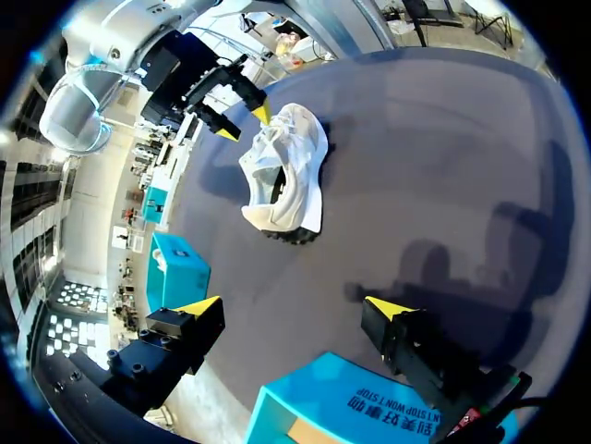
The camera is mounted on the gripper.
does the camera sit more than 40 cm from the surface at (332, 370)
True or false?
False.

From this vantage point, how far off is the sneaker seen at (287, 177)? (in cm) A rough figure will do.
28

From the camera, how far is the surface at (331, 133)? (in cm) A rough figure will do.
34

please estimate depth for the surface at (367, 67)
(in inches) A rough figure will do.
12

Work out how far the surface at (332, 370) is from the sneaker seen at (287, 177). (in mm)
284

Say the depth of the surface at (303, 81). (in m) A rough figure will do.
0.44

